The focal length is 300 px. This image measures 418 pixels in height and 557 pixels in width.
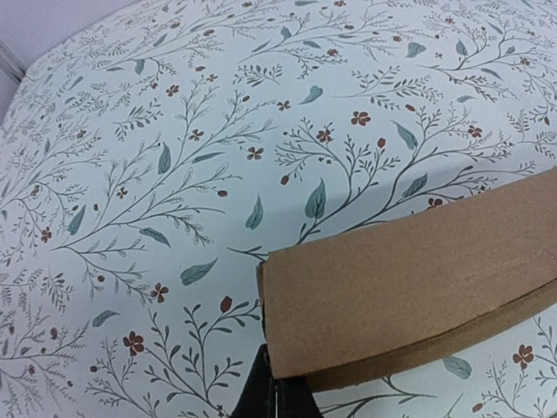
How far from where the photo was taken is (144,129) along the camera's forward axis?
0.28 metres

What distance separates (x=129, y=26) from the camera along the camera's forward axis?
1.285 feet

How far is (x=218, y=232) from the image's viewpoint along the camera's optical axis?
21.7cm

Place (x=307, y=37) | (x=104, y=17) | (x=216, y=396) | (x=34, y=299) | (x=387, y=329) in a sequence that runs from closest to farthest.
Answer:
(x=387, y=329), (x=216, y=396), (x=34, y=299), (x=307, y=37), (x=104, y=17)

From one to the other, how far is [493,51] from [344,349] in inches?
14.27

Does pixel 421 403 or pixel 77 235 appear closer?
pixel 421 403

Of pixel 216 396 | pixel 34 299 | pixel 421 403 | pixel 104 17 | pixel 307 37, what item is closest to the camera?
pixel 421 403

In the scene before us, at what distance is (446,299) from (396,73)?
244mm

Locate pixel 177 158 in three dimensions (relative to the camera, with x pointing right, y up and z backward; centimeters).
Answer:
(-8.8, 4.1, -25.1)

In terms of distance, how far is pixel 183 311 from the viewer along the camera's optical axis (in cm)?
19.6

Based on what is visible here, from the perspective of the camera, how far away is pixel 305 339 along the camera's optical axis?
0.08 metres

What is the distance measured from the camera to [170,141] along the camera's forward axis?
0.26 metres

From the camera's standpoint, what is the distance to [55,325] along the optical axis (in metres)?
0.21

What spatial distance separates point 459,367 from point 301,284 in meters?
0.15

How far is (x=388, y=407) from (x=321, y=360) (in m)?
0.13

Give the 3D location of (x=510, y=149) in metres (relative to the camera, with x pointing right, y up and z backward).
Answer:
(0.205, 0.048, -0.200)

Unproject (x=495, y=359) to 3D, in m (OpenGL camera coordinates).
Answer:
(0.149, -0.104, -0.144)

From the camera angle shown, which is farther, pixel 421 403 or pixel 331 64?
pixel 331 64

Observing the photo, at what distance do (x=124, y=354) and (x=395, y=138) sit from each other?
27.4 cm

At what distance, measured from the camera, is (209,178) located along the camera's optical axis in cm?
23.7

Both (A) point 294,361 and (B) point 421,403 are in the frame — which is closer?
(A) point 294,361

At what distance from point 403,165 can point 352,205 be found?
0.05m

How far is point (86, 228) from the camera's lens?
0.791ft
